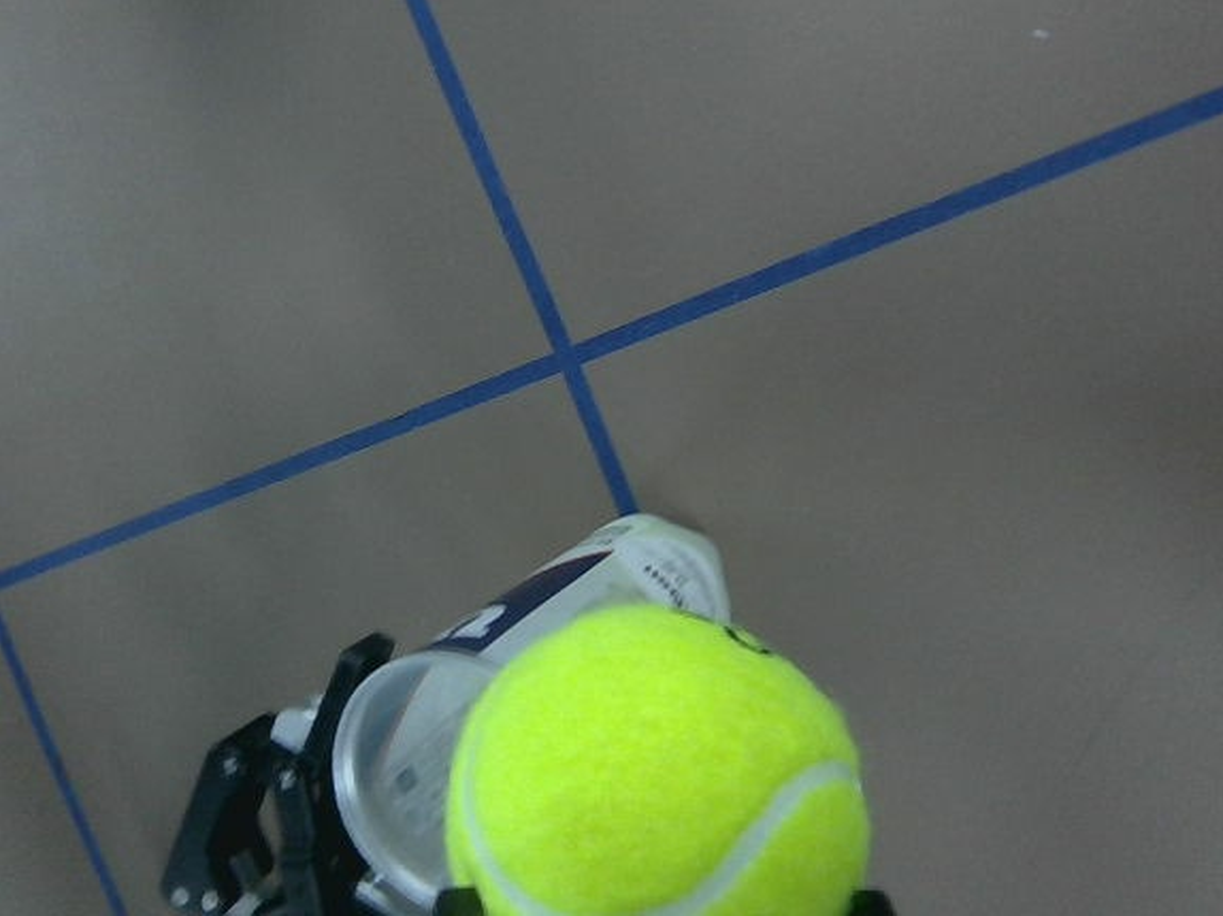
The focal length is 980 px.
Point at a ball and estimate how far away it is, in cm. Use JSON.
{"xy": [650, 765], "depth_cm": 13.6}
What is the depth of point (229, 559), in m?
0.54
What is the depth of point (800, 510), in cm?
44.4
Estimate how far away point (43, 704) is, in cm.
59.7
